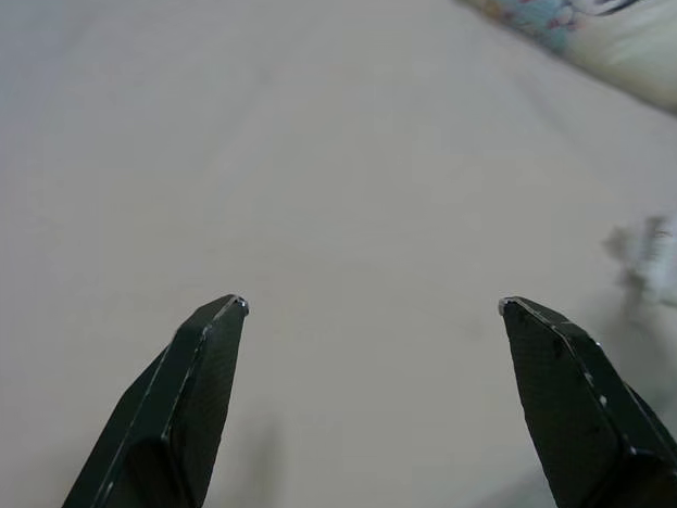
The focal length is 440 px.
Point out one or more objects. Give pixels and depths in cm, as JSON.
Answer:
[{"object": "small blurred pale scrap", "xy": [653, 256], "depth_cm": 44.1}]

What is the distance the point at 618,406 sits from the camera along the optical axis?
6.8cm

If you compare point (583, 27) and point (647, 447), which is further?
point (583, 27)

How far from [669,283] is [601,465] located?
1.502 feet

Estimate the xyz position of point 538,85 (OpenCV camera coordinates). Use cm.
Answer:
(26.5, -22.4, 57.9)

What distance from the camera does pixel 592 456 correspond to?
0.228 ft

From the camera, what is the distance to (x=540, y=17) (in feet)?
2.10

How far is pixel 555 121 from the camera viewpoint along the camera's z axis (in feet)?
1.78

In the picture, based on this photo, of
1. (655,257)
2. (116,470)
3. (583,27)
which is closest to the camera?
(116,470)

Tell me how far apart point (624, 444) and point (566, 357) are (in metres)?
0.02

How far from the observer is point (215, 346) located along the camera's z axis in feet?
0.28

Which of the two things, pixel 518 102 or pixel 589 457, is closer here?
pixel 589 457

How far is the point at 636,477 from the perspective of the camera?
0.206 ft

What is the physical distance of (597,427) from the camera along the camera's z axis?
69 millimetres

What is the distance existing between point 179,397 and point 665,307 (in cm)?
48.0

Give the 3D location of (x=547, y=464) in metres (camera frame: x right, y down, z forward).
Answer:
(0.040, 0.040, 0.083)

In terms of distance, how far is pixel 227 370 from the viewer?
0.09 metres
